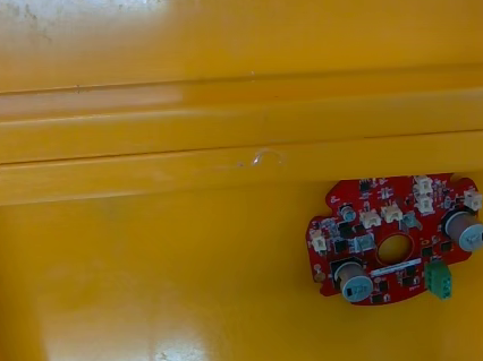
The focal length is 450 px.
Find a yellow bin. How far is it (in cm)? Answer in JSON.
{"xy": [152, 118], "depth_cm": 15.3}
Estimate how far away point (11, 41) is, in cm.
20.0
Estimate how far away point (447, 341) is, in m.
0.270
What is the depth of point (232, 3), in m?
0.199
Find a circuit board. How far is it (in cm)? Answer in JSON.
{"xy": [358, 218], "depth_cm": 22.4}
